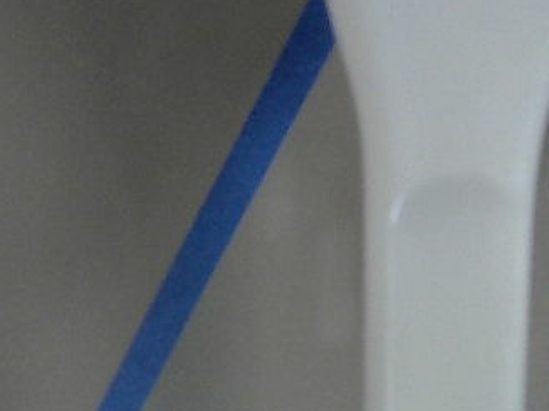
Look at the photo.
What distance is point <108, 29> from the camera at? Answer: Approximately 184 mm
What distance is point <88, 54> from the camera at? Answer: Approximately 185 mm
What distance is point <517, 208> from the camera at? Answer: Approximately 110 mm
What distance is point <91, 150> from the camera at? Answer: Approximately 190 mm
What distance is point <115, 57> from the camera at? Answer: Approximately 185 mm
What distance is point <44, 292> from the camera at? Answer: Approximately 199 mm
